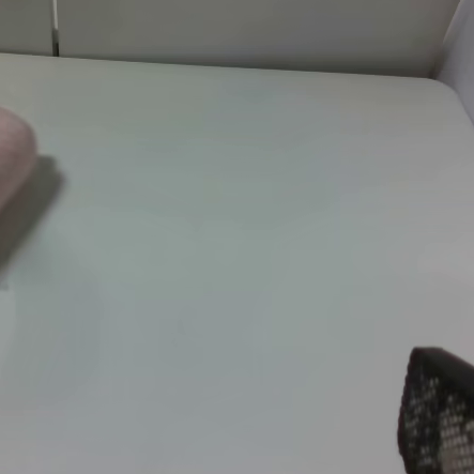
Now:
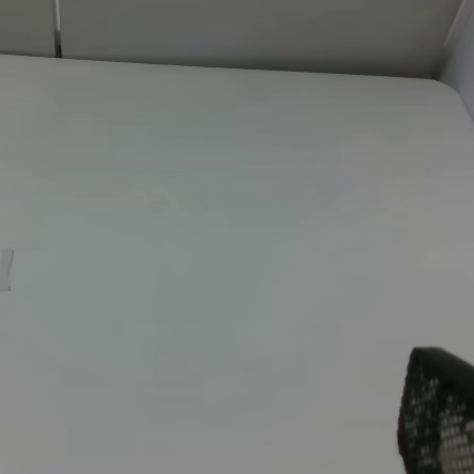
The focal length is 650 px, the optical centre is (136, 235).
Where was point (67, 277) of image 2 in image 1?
[66, 277]
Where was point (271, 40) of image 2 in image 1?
[269, 39]
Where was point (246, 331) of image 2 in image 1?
[246, 330]
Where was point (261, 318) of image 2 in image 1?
[260, 318]
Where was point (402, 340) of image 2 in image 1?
[401, 340]
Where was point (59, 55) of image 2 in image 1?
[57, 53]
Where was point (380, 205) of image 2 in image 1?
[379, 205]
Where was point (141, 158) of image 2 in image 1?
[140, 158]
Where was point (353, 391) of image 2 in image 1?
[353, 390]
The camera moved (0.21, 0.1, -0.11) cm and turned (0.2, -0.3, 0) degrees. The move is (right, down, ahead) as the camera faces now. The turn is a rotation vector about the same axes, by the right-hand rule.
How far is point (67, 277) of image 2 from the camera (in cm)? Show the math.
Same point in image 1: (66, 277)
Lens distortion: small
Corrected for the turn = (66, 277) rotated by (-0.2, 0.3, 0) degrees = (69, 279)
Disparity in x = 69 − 67 = 2 px, too small to triangulate
Depth by eye ≈ 46.2 cm
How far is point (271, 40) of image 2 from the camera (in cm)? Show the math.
Same point in image 1: (269, 39)
Lens distortion: small
Corrected for the turn = (269, 39) rotated by (-0.2, 0.3, 0) degrees = (272, 41)
Disparity in x = 272 − 271 = 1 px, too small to triangulate
Depth by eye ≈ 66.7 cm
